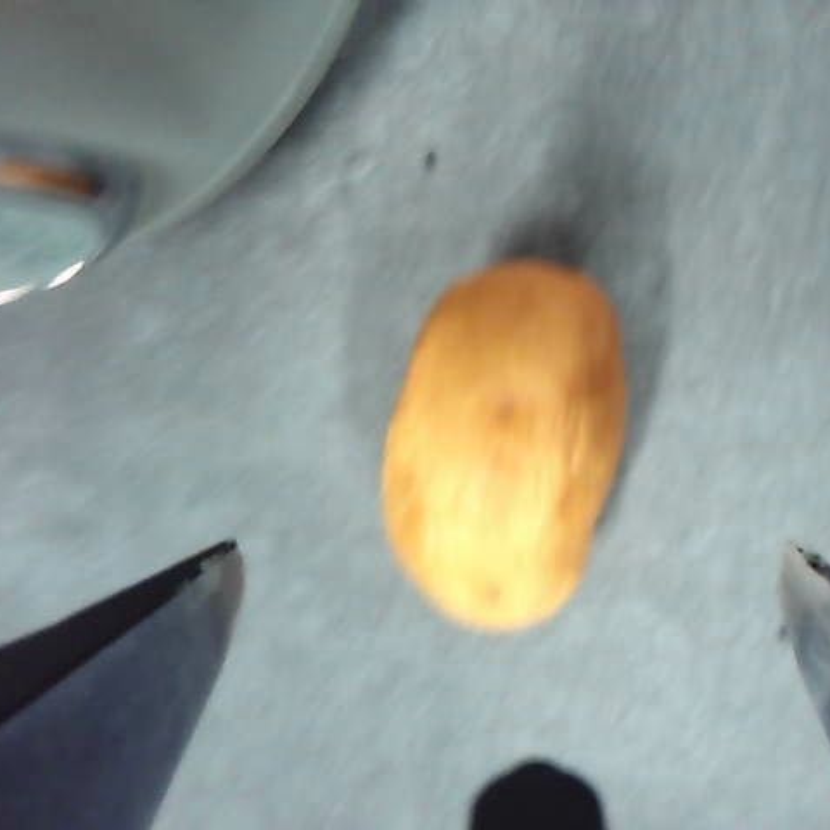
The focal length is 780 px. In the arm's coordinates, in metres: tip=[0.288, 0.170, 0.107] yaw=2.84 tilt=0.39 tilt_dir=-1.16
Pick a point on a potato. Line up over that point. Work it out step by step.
Potato: pixel (507, 422)
Going straight down, the gripper lands at: (583, 504)
Gap right in the picture ≈ -0.017 m
Gap up in the picture ≈ 0.020 m
Picture right, in the arm's axes = (cos(yaw), sin(yaw)) = (cos(2.84), sin(2.84)) = (-0.955, 0.297)
Picture up, in the arm's axes = (-sin(yaw), cos(yaw)) = (-0.297, -0.955)
Move = gap right × picture right + gap up × picture up = -0.017 × (-0.955, 0.297) + 0.020 × (-0.297, -0.955) = (0.010, -0.024) m
New position = tip + move = (0.288, 0.170) + (0.010, -0.024) = (0.298, 0.146) m
Distance to move = √(0.010² + (-0.024)²) = 0.026 m
Lined up before moving (within 0.02 m)? 0.026 ≥ 0.02, so no
